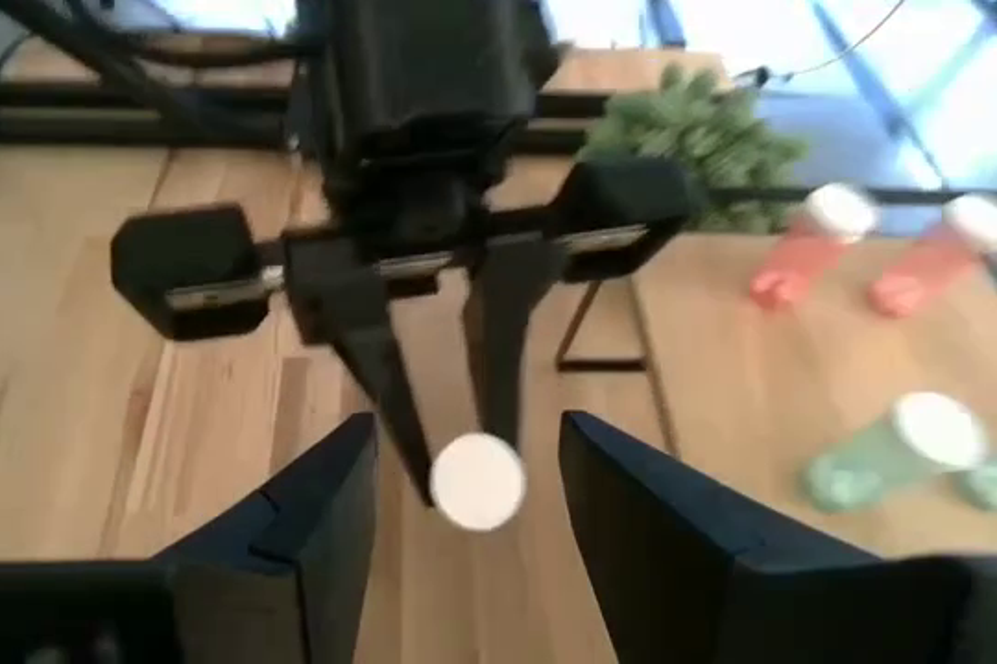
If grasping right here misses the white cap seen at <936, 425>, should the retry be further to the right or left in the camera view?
Right
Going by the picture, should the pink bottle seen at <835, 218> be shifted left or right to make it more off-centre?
Right
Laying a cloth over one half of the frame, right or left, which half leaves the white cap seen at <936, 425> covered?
Right
